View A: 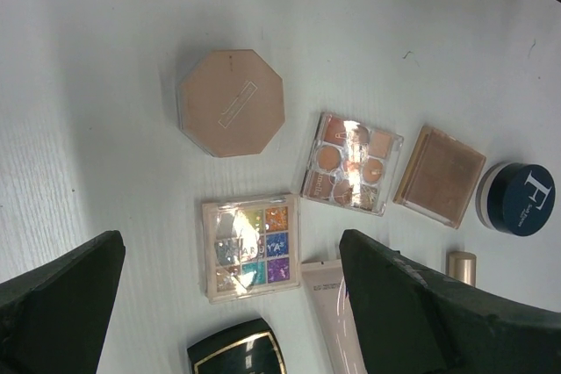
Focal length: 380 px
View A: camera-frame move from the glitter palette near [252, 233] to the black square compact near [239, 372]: 0.009m left, 0.097m down and 0.003m back
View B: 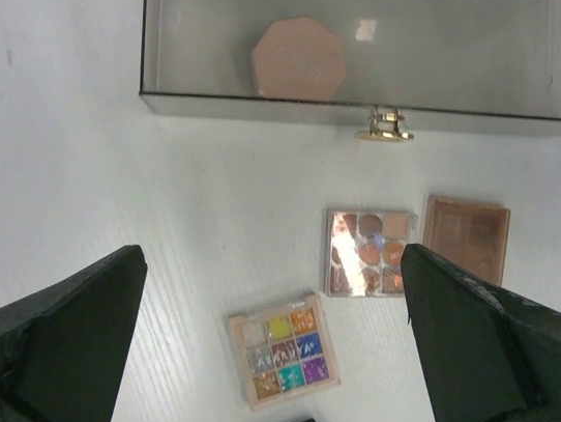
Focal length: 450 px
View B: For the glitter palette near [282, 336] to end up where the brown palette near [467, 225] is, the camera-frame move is 0.148m right, 0.081m up and 0.022m forward.
